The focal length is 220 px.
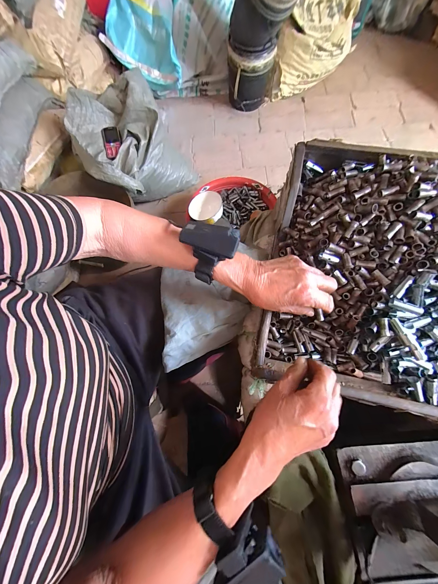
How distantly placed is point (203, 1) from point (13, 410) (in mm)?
1636

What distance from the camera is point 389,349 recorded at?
30.6 centimetres

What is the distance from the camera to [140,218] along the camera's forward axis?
0.29 m

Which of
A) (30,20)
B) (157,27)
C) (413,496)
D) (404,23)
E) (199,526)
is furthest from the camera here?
(404,23)

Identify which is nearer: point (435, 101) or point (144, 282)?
point (144, 282)

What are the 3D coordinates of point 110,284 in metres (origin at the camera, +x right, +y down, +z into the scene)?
(-0.219, -0.015, 0.442)

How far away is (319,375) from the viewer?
249 millimetres

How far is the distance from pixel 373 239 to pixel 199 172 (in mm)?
960

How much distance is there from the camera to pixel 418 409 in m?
0.29

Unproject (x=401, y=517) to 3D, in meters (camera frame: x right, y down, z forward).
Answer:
(0.241, 0.298, 0.288)

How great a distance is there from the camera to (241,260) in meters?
0.30

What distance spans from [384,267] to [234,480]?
331 mm

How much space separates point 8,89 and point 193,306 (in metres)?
0.91

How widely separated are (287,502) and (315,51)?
64.88 inches

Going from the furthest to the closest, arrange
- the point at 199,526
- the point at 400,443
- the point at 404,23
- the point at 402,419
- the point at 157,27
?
1. the point at 404,23
2. the point at 157,27
3. the point at 402,419
4. the point at 400,443
5. the point at 199,526

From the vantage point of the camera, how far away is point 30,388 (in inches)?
7.53

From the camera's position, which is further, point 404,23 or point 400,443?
point 404,23

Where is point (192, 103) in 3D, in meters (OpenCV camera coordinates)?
(-0.146, -1.043, 1.205)

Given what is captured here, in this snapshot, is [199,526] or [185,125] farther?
[185,125]

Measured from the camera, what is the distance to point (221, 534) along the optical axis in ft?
0.69

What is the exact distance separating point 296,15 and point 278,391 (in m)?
1.55

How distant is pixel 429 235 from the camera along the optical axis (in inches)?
11.87

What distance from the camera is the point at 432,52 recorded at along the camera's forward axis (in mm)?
1235
